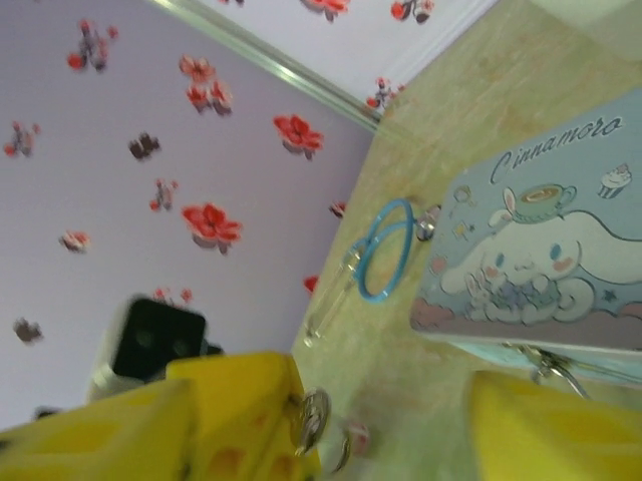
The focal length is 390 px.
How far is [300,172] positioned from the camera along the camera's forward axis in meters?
0.840

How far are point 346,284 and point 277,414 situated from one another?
1.622 feet

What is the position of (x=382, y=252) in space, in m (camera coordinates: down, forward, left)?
(0.015, 0.537, -0.081)

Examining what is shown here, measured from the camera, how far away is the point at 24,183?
653mm

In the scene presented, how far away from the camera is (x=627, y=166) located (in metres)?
0.172

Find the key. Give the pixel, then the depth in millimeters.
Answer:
[313, 419], 108 millimeters

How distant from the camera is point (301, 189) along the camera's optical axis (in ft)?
2.737

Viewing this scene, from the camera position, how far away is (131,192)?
0.713 metres

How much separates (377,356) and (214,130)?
57.1cm

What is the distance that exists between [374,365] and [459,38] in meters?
0.535

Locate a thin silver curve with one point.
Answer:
(551, 372)

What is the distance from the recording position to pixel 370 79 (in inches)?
32.04

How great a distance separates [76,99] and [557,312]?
819 millimetres

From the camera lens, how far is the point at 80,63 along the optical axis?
0.714 meters

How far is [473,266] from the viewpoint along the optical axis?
9.35 inches

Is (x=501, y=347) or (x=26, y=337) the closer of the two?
(x=501, y=347)

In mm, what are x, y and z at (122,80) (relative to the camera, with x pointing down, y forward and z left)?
(-306, 737, 383)

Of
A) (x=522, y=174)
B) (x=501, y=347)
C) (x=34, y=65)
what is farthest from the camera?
(x=34, y=65)

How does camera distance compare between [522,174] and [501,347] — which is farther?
[522,174]
